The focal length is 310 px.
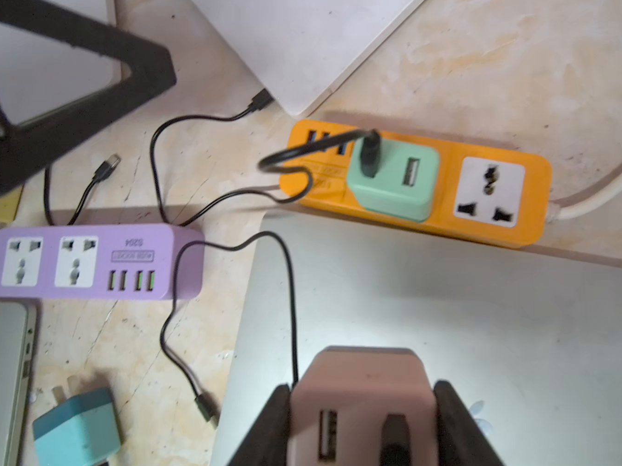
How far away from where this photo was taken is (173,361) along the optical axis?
0.247m

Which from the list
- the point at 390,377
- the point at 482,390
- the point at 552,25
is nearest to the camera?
the point at 390,377

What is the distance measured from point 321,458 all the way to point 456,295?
132mm

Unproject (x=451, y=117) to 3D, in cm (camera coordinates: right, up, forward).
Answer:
(9.9, 7.6, 20.5)

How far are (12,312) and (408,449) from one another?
340 mm

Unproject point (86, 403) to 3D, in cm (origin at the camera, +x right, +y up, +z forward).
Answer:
(-15.4, -11.2, 24.5)

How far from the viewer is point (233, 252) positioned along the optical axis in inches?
9.68

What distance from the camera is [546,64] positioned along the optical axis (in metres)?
0.188

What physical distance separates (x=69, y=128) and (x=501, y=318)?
22.0 cm

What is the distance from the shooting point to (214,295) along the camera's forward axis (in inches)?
9.68

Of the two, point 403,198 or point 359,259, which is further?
point 359,259

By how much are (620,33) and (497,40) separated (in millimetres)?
77

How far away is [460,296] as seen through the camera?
0.175m

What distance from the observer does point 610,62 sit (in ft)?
0.573

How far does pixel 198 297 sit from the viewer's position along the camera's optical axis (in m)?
0.250

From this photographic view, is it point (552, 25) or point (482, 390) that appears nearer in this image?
point (482, 390)

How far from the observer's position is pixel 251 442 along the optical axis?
7.0 cm

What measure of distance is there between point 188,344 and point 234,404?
0.193ft

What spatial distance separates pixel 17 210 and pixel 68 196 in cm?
5.6

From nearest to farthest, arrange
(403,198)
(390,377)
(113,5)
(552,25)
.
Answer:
(390,377)
(403,198)
(552,25)
(113,5)

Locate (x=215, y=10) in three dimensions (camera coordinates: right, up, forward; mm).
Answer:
(-75, 169, 269)

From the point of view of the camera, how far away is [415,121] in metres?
0.213

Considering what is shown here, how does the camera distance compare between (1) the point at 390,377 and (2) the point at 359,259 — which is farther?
(2) the point at 359,259
